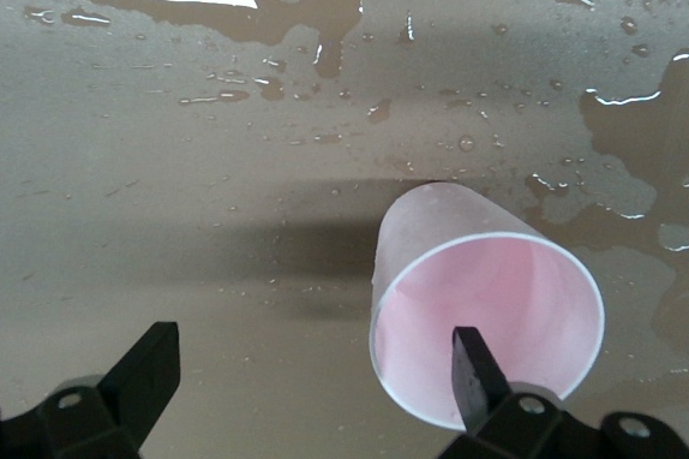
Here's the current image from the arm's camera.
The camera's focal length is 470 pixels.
**How far forward of the tool tip is the small pale pink plastic cup, along the tool axis?
(A) 4 centimetres
(B) 3 centimetres
(C) 10 centimetres
(D) 7 centimetres**
(D) 7 centimetres

**For alignment with the small pale pink plastic cup, what lateral step should the arm take?
(A) 7 centimetres left
(B) 7 centimetres right**
(B) 7 centimetres right

